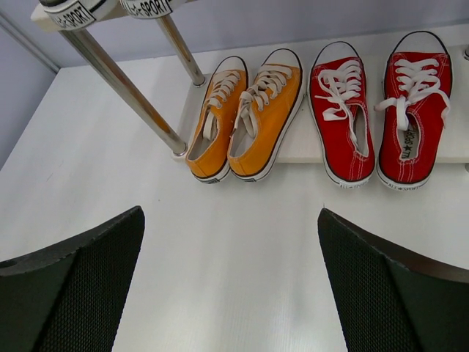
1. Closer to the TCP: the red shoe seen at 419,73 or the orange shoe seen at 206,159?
orange shoe
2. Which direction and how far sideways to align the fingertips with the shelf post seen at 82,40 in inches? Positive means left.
+6
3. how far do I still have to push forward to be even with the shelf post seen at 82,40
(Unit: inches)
9
